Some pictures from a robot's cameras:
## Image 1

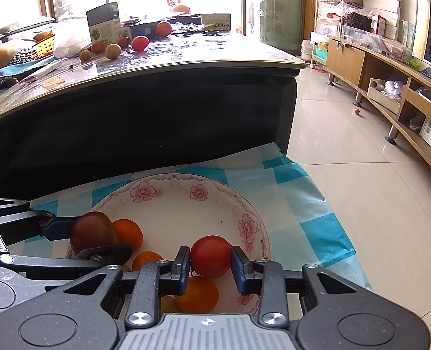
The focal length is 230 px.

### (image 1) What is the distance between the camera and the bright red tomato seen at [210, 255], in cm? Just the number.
12.7

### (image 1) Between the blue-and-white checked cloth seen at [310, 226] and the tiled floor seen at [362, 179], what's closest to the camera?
blue-and-white checked cloth

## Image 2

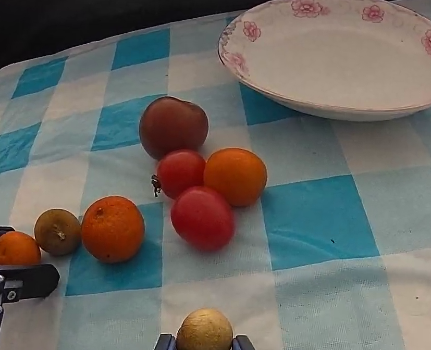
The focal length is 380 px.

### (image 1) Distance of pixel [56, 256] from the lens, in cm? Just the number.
19.9

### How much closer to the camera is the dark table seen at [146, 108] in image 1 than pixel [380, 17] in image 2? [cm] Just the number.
6.9

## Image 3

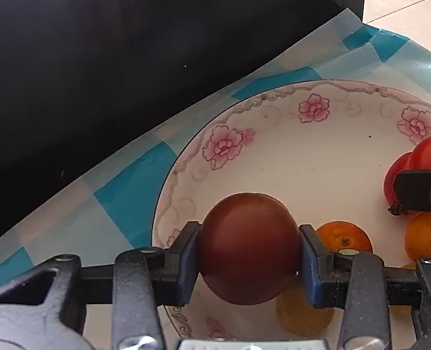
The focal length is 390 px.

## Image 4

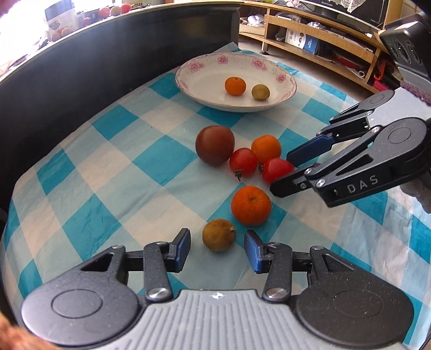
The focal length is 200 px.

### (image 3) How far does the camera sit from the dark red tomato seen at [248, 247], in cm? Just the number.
12.6

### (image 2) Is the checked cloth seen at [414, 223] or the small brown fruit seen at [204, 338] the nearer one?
small brown fruit

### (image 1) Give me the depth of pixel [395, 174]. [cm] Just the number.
70.7

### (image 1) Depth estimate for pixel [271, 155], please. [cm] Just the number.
28.0

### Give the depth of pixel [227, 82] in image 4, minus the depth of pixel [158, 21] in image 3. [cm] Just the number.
5.5

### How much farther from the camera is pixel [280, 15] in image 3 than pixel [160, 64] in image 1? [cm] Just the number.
4.9

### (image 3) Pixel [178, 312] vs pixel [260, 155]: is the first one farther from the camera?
no

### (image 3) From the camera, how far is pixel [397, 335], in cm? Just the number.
15.3

